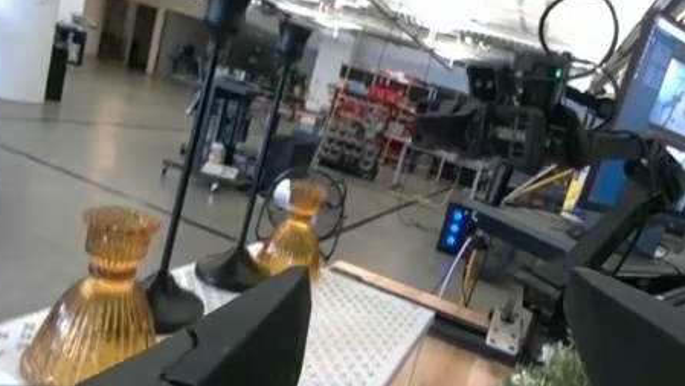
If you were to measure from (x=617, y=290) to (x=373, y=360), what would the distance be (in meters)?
0.26

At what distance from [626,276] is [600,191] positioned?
172 millimetres

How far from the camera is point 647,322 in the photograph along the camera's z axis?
0.07 metres

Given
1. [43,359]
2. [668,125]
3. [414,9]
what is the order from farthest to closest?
[414,9], [668,125], [43,359]

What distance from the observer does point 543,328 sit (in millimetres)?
704

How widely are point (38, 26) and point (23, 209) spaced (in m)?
2.04

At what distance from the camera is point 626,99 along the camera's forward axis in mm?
905

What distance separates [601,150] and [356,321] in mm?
462

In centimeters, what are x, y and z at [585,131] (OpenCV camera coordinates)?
(31.6, -7.9, 61.2)

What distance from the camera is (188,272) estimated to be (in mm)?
398

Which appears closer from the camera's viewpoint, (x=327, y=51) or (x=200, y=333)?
(x=200, y=333)

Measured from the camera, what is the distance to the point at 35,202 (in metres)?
2.98

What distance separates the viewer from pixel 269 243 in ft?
1.59

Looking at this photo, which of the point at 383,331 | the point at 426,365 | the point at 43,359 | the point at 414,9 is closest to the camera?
the point at 43,359

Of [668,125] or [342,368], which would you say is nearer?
[342,368]

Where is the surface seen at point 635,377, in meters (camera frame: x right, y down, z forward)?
(0.049, 0.031, 0.076)

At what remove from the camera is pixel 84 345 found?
26.9cm

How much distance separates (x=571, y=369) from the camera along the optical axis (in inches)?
11.34

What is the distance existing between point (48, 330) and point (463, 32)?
15.094 feet

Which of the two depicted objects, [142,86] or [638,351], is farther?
[142,86]

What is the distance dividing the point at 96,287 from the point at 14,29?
4743 mm

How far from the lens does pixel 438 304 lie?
0.77 m

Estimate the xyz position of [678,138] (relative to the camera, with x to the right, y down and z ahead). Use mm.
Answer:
(726, -119, 993)
